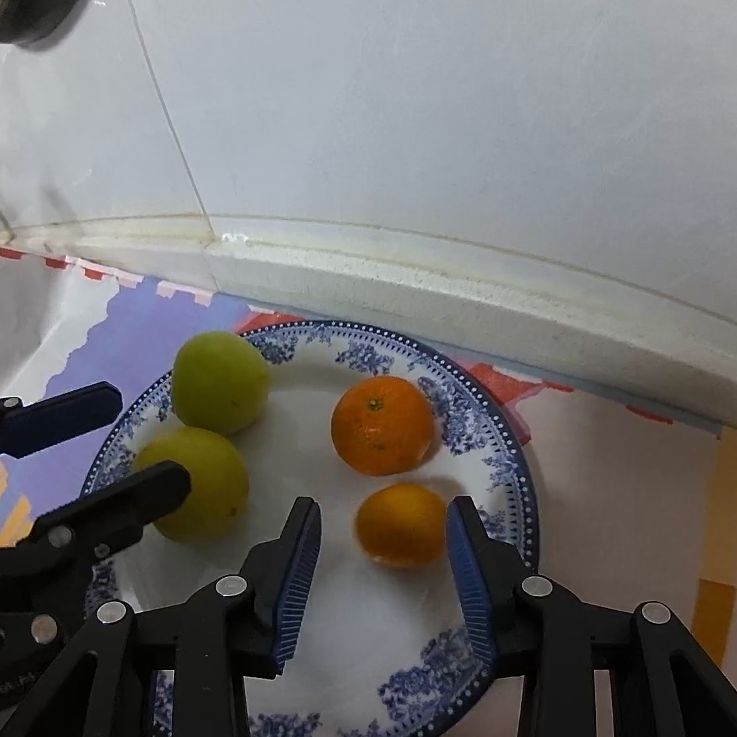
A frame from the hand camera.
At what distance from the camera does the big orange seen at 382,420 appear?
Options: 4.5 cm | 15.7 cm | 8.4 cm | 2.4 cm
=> 15.7 cm
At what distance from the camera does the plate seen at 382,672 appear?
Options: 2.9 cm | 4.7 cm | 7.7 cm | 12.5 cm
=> 12.5 cm
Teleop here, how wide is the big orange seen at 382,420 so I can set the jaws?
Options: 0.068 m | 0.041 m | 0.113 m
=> 0.041 m
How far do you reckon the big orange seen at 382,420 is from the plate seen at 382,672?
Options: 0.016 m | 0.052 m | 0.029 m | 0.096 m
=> 0.096 m
